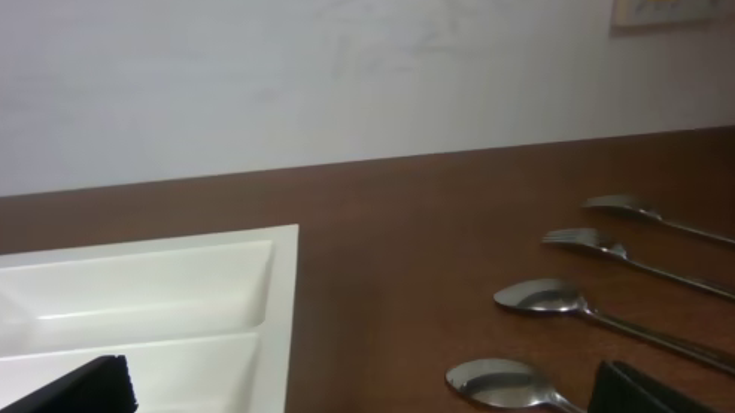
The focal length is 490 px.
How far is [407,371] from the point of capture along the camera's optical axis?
0.33 meters

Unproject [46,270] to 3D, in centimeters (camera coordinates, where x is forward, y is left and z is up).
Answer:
(38.2, 25.9, -5.2)

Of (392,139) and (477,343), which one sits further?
(392,139)

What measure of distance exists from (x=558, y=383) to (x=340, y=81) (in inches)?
16.28

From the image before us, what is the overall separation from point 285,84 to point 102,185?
0.28 meters

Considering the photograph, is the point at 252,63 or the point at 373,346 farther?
the point at 252,63

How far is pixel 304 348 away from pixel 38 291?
229 millimetres

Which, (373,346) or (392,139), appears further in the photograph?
(392,139)

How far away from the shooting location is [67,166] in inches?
23.92

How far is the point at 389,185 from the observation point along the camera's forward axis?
568 mm

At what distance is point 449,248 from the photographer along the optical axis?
449 millimetres

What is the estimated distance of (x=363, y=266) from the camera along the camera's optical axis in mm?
432

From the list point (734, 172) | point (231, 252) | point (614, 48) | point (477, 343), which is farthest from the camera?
point (614, 48)

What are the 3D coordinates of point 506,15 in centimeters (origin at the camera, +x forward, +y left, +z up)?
(56.8, -16.2, 22.4)

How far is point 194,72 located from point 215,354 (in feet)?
1.26

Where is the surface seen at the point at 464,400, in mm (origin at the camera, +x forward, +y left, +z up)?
(302, -60, -121)

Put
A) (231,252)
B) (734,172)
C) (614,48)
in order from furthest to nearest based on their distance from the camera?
(614,48)
(734,172)
(231,252)

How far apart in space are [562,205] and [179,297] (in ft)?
1.25

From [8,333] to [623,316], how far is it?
47.8 cm

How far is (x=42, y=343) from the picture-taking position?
1.208 feet

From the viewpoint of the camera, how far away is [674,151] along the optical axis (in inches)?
23.50

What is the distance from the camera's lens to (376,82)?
591mm

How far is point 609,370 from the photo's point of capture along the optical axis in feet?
0.29
